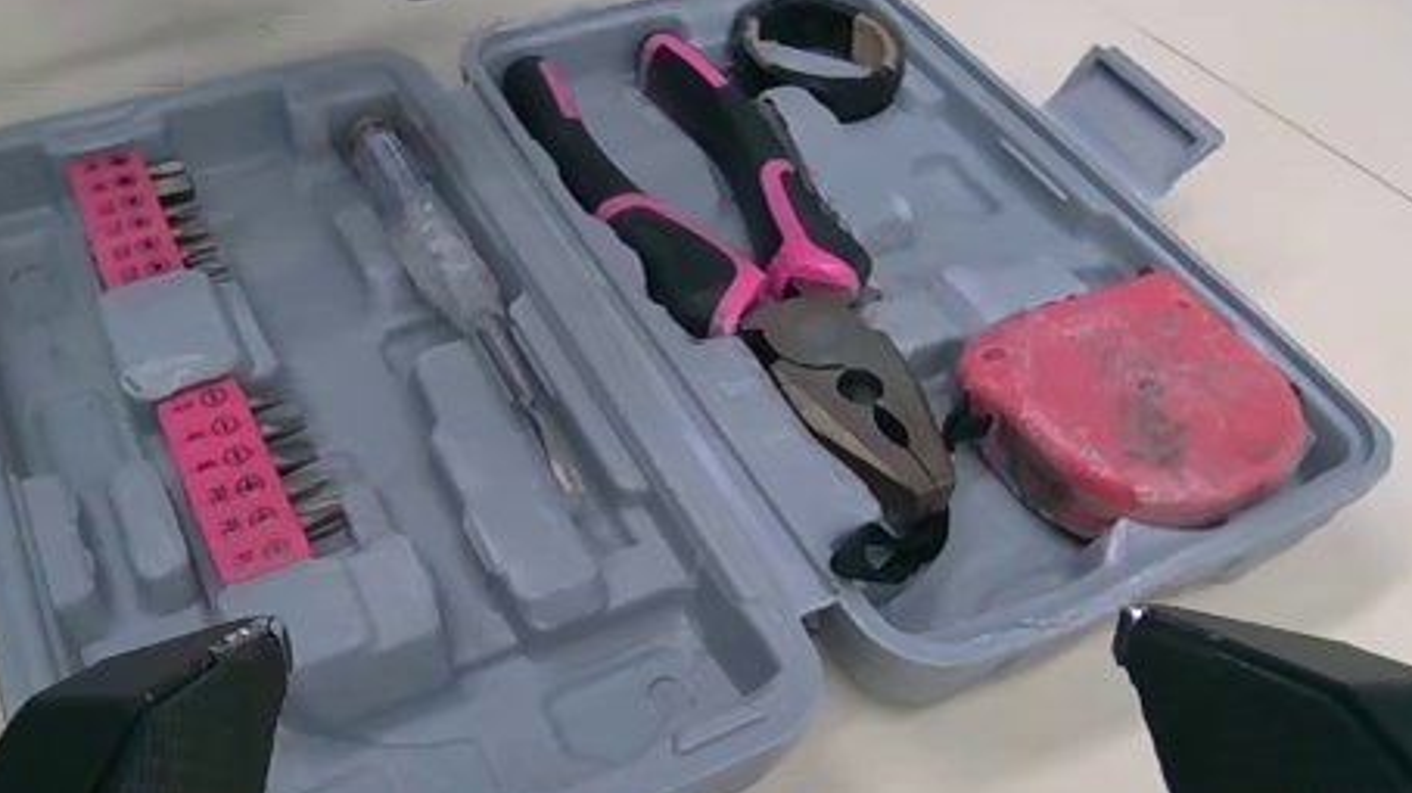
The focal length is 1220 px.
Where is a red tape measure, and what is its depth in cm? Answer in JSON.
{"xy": [1133, 399], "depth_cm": 23.1}
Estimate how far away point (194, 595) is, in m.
0.210
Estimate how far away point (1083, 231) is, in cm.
27.5
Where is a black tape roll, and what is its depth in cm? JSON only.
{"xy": [822, 51], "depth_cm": 32.0}
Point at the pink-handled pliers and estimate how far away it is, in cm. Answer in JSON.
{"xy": [813, 346], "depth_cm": 24.4}
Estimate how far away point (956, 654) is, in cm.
19.8
